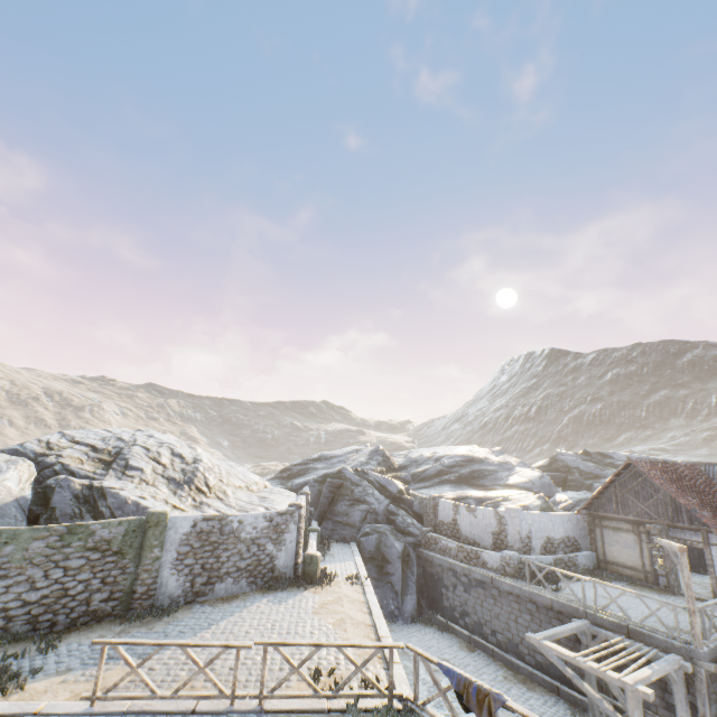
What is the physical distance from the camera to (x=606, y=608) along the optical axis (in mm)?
14391

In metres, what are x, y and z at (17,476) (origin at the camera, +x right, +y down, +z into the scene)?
(-13.25, 4.59, 13.93)

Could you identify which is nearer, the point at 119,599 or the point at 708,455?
the point at 119,599

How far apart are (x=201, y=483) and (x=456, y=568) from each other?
1533 centimetres

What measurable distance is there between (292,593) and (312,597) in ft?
2.95

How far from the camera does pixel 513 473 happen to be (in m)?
34.0

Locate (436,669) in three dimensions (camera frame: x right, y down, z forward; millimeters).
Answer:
(3380, 13496, 15562)

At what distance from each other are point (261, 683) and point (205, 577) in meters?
6.72

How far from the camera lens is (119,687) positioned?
8.33m

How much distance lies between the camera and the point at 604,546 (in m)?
19.3

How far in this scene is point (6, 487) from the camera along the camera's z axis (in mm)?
13094

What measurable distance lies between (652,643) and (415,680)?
1003 cm

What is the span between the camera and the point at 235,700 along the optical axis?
7984 millimetres

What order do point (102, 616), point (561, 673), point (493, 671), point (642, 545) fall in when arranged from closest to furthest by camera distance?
point (102, 616) < point (561, 673) < point (493, 671) < point (642, 545)

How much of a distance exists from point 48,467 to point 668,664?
82.3 ft

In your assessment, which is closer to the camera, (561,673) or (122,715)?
(122,715)

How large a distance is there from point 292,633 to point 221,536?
15.6 ft

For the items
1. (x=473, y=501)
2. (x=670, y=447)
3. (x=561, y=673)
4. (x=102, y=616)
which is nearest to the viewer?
(x=102, y=616)

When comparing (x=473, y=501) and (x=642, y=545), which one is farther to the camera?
(x=473, y=501)

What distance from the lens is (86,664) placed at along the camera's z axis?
9125 millimetres

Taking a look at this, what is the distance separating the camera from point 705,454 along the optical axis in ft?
212

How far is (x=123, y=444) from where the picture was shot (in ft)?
72.4

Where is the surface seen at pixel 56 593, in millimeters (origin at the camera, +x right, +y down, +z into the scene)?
(-9159, 7120, 10875)
